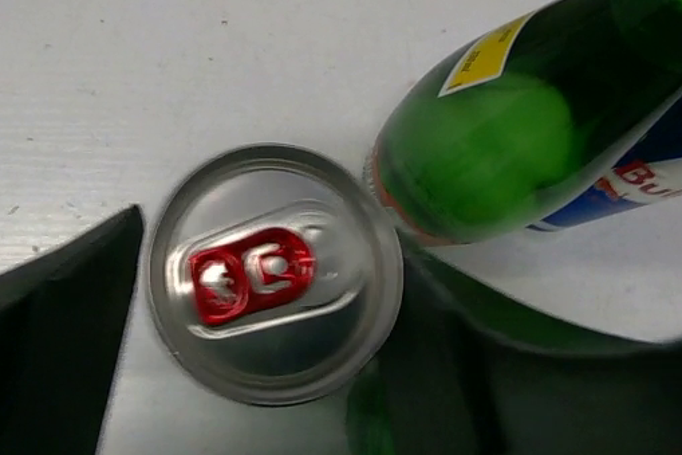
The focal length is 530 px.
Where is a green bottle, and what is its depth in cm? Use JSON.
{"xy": [512, 125], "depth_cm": 14.8}
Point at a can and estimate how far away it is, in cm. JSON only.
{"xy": [278, 271], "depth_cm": 10.3}
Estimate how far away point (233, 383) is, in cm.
9.6
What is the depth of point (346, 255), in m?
0.105
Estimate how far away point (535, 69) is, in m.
0.140
